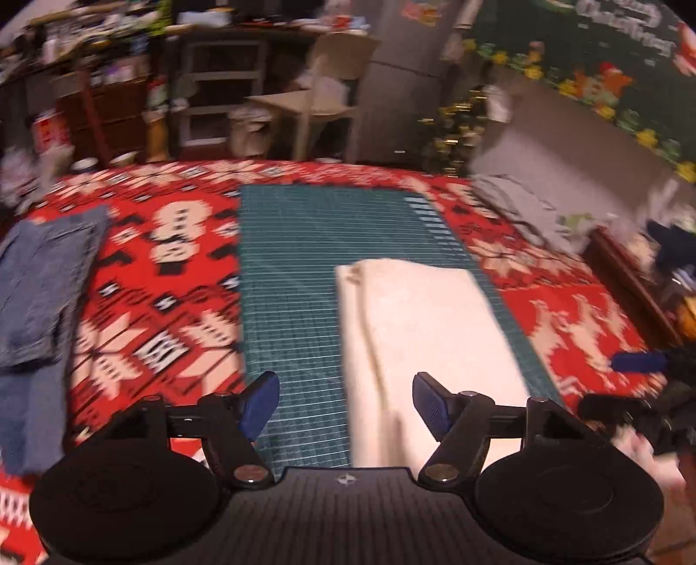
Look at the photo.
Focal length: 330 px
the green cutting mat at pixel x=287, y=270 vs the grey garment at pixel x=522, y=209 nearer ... The green cutting mat.
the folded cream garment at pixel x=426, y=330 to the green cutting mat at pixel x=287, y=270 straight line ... 15.8 cm.
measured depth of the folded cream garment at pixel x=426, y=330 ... 25.1 cm.
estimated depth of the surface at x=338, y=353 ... 27.4 cm.
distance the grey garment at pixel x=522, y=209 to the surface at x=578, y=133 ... 94.1 cm.
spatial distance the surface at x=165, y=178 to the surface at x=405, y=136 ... 166.3 cm.
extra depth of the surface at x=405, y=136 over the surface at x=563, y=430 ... 166.0 cm.
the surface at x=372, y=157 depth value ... 178.9 cm.
